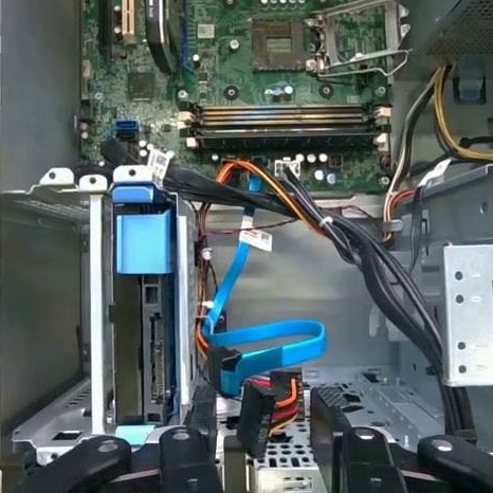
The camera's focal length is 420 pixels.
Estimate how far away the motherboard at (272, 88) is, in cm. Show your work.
Actual span: about 24.2 cm
Edges: (83, 88), (388, 88)
Span in the image = 388 - 83 = 305 px
Depth = focal length * actual span / span in the image = 420 * 24.2 / 305 = 33.3 cm
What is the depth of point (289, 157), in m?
0.323
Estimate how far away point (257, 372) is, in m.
0.146
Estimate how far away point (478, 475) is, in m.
0.096
